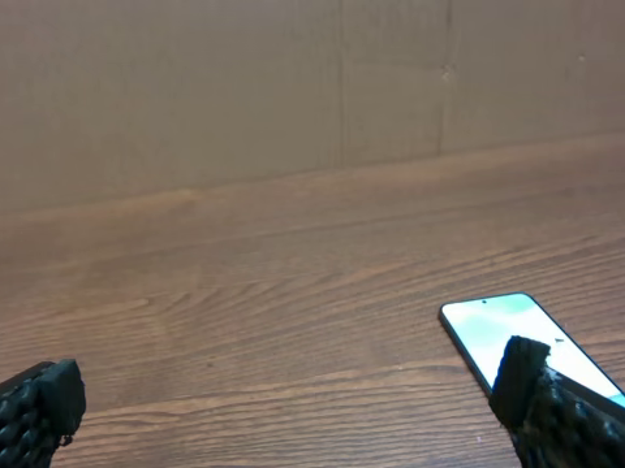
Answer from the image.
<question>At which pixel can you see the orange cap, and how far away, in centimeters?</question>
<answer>The camera can't see the orange cap from here.</answer>
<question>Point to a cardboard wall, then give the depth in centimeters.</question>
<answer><117, 90>, 52 cm</answer>
